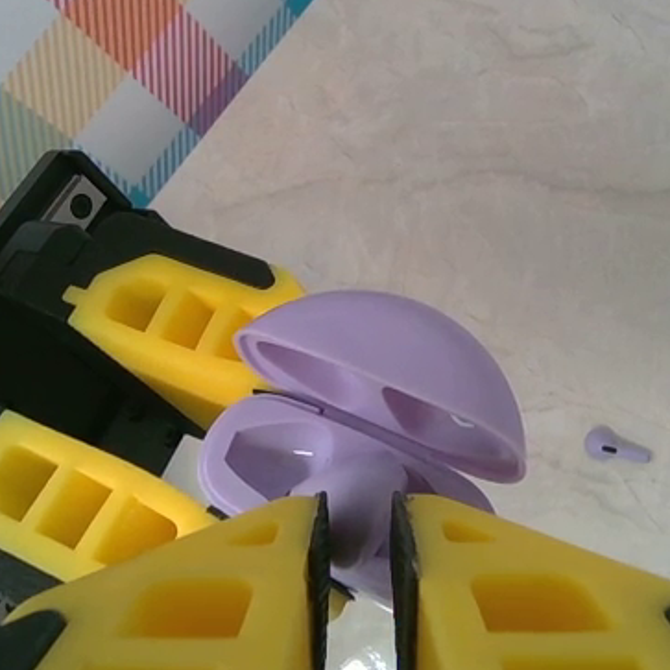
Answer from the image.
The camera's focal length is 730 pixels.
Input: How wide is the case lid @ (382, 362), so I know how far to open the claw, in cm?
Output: 2.2 centimeters
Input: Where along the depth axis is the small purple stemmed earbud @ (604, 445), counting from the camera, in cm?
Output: 39.0 centimeters
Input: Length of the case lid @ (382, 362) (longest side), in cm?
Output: 4.0 centimeters
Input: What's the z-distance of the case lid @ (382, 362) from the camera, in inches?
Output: 4.0 inches
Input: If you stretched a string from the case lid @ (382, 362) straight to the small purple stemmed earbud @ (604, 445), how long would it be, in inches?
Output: 13.0 inches
